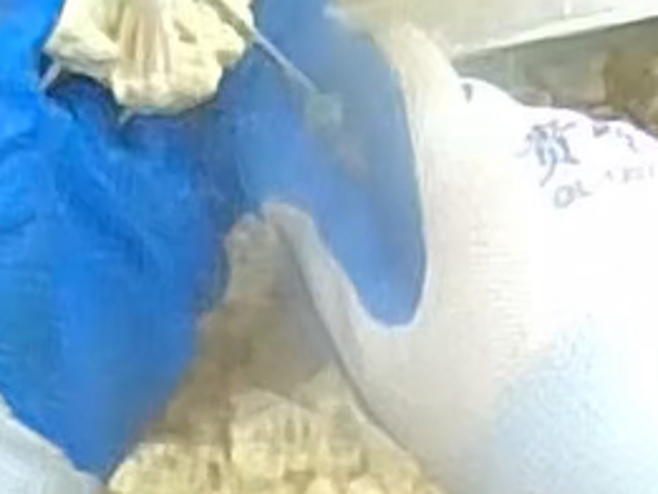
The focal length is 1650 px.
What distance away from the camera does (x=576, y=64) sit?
79.2cm

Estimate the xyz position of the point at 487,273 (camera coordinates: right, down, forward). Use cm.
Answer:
(3.2, 0.5, 33.6)

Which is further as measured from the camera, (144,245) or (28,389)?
(144,245)

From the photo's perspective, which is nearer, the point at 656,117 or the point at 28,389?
the point at 28,389

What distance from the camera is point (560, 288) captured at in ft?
1.098

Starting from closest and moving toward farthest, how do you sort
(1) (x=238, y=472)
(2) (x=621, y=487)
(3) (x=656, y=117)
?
1. (2) (x=621, y=487)
2. (1) (x=238, y=472)
3. (3) (x=656, y=117)

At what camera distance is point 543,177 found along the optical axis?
34.0 centimetres

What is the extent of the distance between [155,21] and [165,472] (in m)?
0.331

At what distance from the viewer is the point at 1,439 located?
343 millimetres

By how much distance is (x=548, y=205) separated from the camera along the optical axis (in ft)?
1.107

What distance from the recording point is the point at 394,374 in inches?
13.65

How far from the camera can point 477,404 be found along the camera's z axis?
0.337m

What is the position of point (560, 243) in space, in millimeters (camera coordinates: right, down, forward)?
(47, -1, 336)

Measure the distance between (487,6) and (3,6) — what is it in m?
0.216

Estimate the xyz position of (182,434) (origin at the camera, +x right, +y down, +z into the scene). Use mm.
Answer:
(-62, 79, 702)

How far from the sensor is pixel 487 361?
336 mm

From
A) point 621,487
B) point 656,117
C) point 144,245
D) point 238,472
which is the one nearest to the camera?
point 621,487

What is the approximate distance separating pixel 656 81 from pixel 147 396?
1.458 feet

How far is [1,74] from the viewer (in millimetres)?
341

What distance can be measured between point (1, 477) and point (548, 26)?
0.240 m

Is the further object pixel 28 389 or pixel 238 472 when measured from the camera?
pixel 238 472

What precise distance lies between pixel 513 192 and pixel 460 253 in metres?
0.016

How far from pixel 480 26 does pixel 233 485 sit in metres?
0.260
